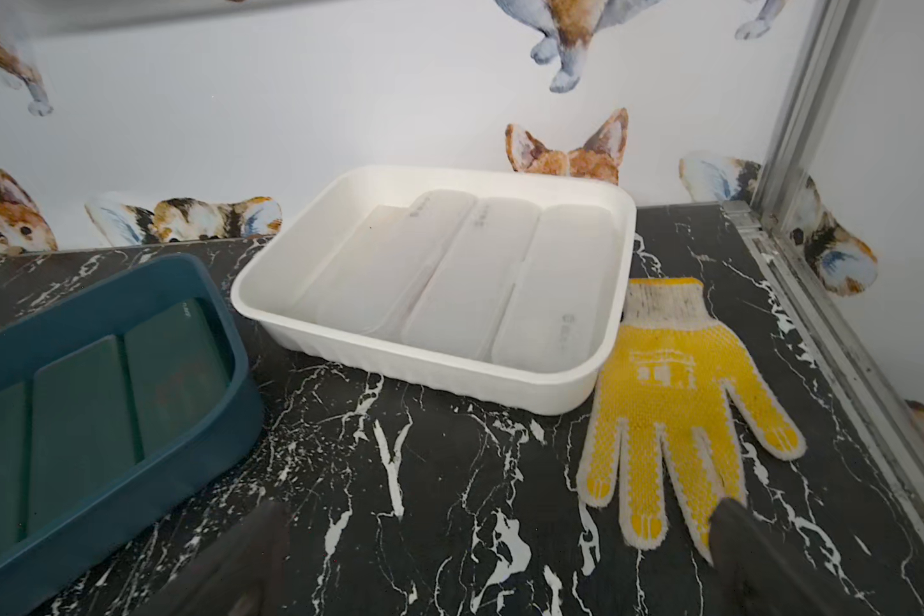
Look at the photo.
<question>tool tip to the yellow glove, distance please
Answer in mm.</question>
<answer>Distance is 288 mm.</answer>
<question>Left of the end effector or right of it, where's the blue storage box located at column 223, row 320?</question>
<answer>Left, judging by the image.</answer>
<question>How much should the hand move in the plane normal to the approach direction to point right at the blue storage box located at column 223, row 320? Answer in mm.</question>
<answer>It's 238 mm to the left and 107 mm down in the gripper's frame.</answer>
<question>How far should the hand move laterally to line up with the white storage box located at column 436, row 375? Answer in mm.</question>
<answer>From here, 52 mm to the left.</answer>
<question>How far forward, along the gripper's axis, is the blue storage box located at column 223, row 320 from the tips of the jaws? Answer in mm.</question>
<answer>247 mm more.</answer>
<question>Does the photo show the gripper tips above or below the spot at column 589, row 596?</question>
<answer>In the photo, the gripper tips are above the spot at column 589, row 596.</answer>
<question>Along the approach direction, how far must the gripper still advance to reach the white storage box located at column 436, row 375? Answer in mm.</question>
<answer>207 mm along the approach axis.</answer>
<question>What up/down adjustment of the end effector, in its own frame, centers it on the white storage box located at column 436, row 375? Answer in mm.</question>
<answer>The gripper should go 127 mm down.</answer>
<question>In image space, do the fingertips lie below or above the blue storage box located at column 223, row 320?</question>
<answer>The fingertips appear below the blue storage box located at column 223, row 320 in the picture.</answer>
